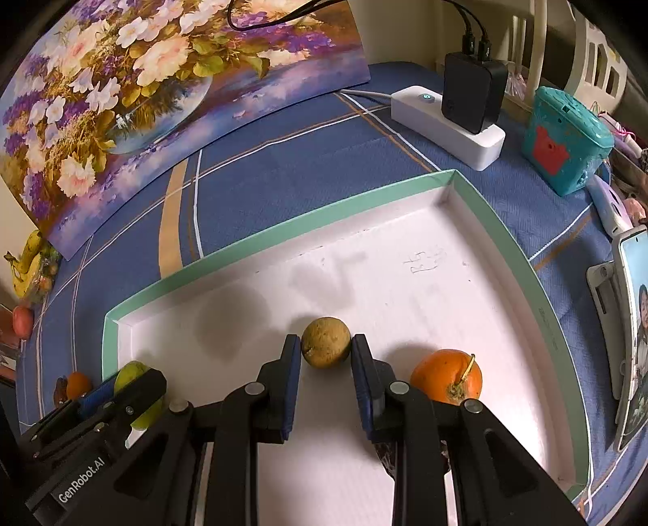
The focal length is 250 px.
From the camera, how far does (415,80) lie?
0.259 metres

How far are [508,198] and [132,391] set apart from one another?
29.3cm

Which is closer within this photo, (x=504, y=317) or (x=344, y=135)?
(x=504, y=317)

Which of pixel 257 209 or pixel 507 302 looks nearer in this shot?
pixel 507 302

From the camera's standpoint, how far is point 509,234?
0.362 feet

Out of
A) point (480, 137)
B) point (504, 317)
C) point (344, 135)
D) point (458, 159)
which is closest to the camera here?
point (504, 317)

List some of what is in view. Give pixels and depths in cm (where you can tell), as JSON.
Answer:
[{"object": "small tan round fruit", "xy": [326, 341], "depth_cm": 11.0}, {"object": "orange", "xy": [448, 376], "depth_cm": 9.0}, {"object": "tray floor", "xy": [405, 283], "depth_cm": 14.2}, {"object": "white power strip", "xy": [446, 121], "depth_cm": 16.5}, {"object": "teal box", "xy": [562, 142]}, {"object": "stand", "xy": [610, 329]}]

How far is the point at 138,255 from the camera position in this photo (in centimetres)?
20.3

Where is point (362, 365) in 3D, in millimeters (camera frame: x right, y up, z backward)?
(15, -34, -91)

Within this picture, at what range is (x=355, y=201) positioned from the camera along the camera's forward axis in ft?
0.467

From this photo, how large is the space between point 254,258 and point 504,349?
0.165m

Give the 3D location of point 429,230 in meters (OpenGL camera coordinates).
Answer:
(0.071, 0.031, -0.153)

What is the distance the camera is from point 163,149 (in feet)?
0.802

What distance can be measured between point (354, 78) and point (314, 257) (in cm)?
27.7

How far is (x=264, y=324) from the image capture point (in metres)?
0.149

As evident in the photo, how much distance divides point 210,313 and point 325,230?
0.097 meters

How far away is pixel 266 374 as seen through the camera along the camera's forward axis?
0.086m

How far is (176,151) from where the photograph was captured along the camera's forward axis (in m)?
0.254
